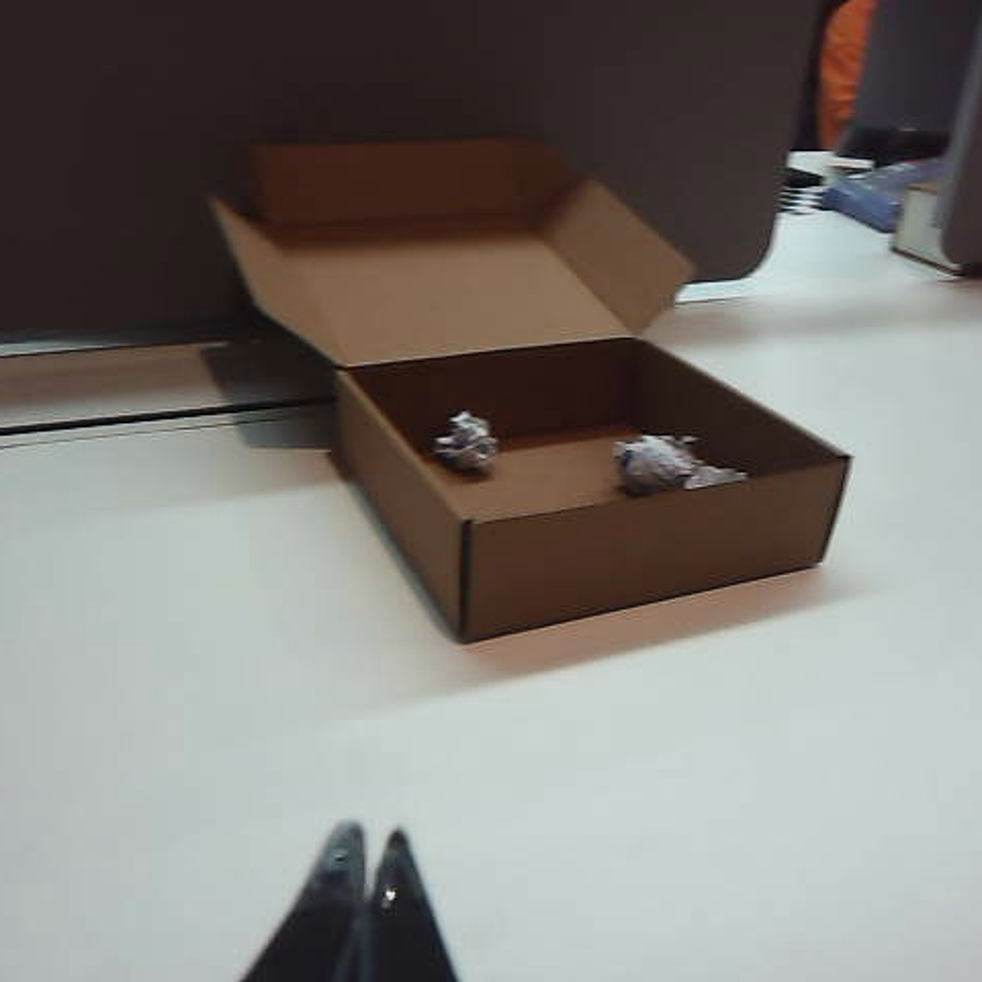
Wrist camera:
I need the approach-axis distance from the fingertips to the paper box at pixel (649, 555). Close to 0.297 m.
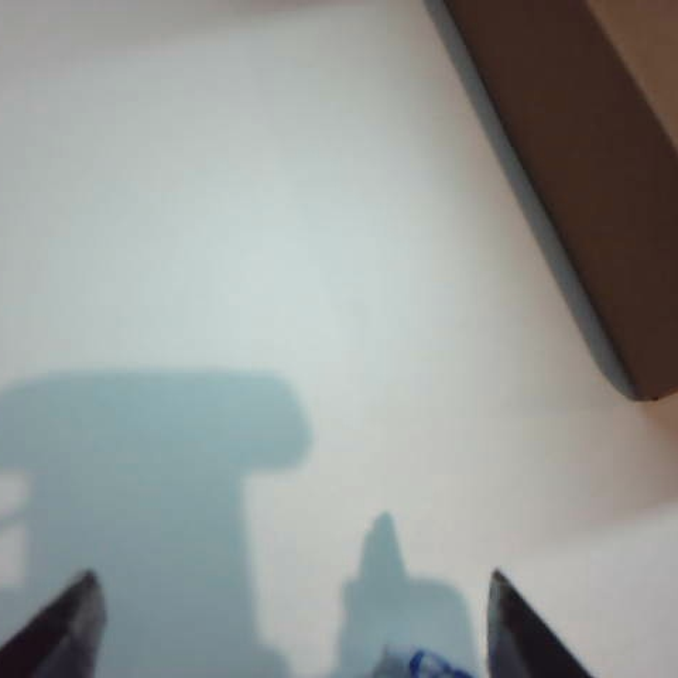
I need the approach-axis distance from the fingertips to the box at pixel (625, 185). Close to 0.094 m.
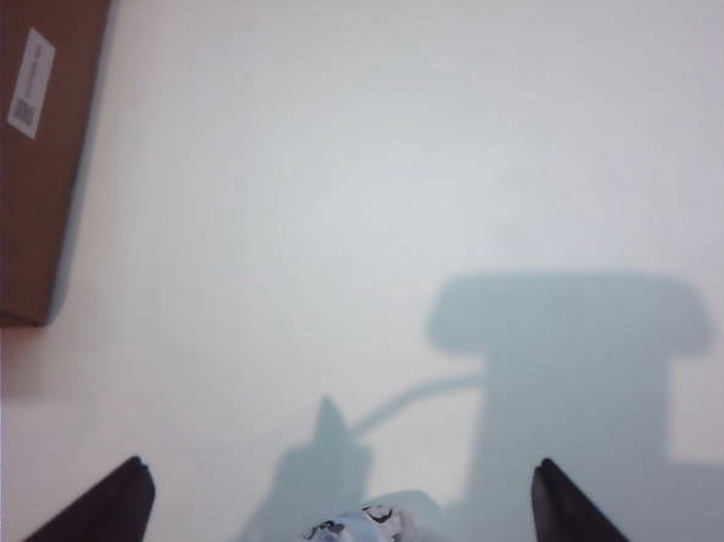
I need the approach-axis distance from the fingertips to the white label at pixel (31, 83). Close to 0.154 m.
